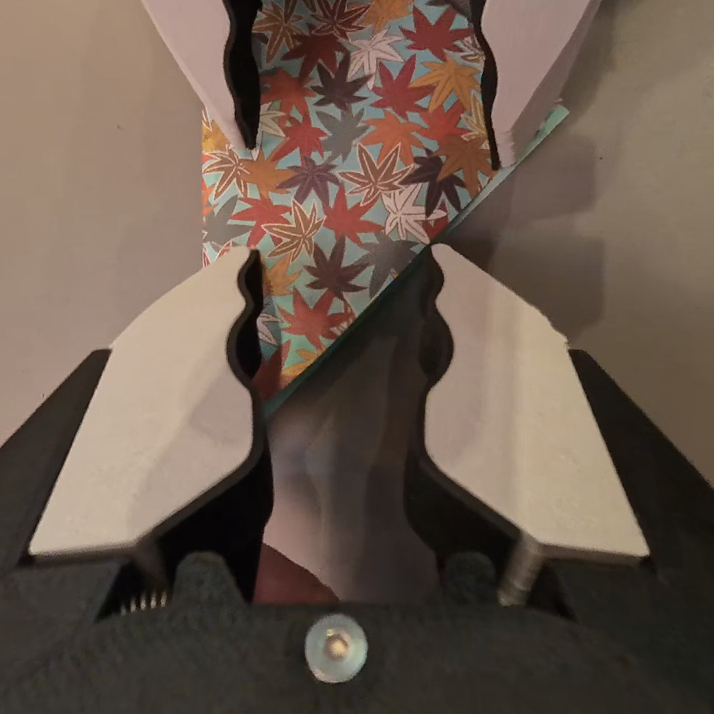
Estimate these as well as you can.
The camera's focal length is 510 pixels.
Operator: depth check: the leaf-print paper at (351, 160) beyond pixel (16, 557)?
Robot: Yes
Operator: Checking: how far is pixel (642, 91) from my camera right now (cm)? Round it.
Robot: 13 centimetres
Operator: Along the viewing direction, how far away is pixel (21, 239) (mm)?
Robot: 168 millimetres
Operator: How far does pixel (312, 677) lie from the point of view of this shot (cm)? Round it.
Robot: 5 centimetres
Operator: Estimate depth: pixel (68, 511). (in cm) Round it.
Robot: 7 centimetres
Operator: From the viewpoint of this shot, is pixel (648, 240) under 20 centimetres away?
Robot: Yes
